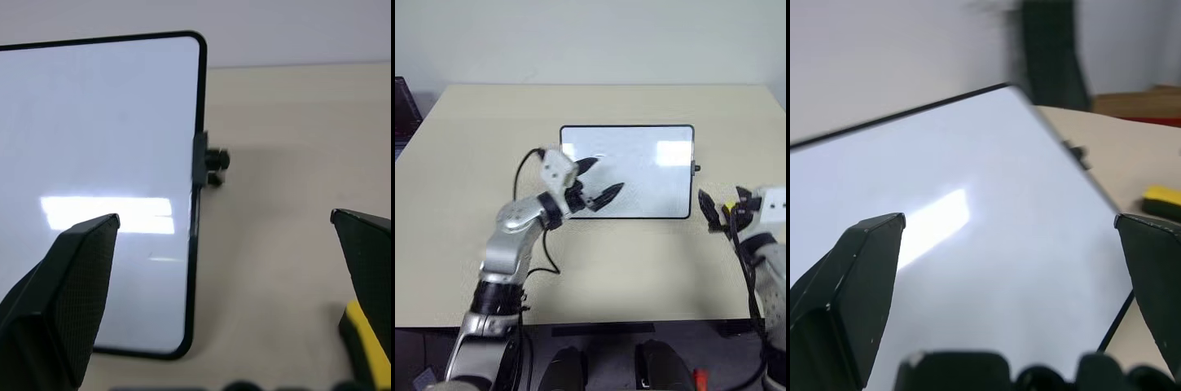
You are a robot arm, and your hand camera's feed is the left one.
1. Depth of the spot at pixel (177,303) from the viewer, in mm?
Maybe 168mm.
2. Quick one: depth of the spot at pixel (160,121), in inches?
It's roughly 8.1in from the lens.
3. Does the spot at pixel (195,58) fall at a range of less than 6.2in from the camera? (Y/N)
N
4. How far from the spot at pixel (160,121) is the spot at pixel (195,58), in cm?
Around 5.0cm, point to point.
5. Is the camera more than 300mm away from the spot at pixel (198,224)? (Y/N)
N
